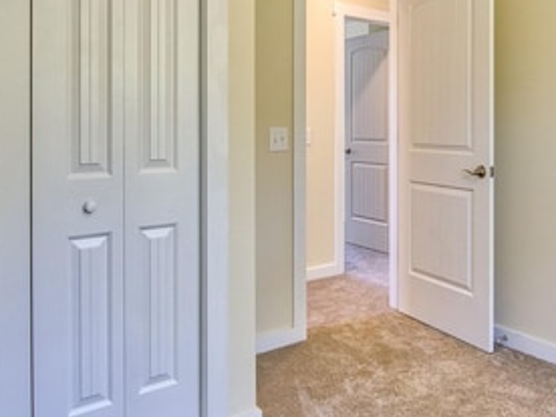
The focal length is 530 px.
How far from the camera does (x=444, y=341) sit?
2875 millimetres

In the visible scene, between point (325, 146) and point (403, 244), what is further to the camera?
point (325, 146)

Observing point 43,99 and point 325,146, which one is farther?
point 325,146

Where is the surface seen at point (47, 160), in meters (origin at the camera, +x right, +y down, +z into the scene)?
(-0.67, -0.16, 1.68)

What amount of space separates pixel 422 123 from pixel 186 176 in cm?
161

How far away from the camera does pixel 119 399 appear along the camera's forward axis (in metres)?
1.91

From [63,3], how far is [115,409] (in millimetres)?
1296

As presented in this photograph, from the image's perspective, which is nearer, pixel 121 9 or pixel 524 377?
pixel 121 9

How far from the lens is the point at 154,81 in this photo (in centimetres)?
179

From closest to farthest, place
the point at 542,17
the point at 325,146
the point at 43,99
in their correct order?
the point at 43,99 < the point at 542,17 < the point at 325,146

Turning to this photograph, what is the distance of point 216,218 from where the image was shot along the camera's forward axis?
1922 mm

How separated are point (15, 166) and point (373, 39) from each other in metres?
3.84

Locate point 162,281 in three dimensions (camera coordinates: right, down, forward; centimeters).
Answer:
(-37, 22, 191)

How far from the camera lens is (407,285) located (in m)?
3.23

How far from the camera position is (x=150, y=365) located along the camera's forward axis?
6.35 feet

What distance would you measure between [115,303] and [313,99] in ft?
8.60

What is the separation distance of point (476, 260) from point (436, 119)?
790 millimetres

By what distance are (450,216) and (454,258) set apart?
0.23m

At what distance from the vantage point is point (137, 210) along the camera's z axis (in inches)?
72.4

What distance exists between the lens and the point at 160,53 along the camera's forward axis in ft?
5.85

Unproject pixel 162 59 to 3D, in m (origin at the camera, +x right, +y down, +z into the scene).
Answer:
(-0.38, -0.52, 1.79)

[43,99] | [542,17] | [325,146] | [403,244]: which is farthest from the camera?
[325,146]

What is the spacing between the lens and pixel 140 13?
1.73 meters
